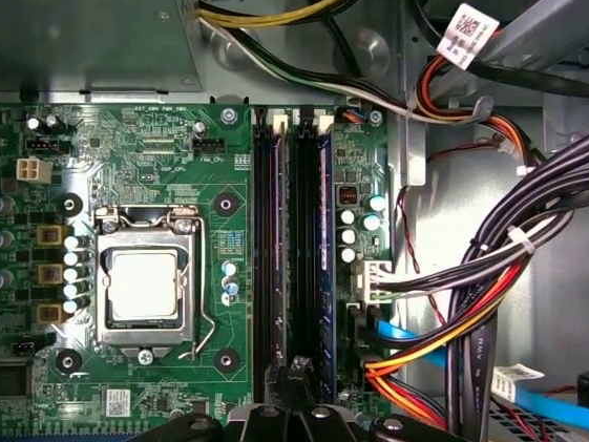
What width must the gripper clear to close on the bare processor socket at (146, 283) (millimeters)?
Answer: 48
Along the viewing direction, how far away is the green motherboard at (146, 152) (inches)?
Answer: 8.0
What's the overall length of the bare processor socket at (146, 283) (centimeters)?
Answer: 6.8
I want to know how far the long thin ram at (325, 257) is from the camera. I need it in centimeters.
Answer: 18.8
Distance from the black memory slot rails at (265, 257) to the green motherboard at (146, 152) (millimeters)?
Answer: 77
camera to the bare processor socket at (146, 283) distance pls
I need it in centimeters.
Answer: 19.6
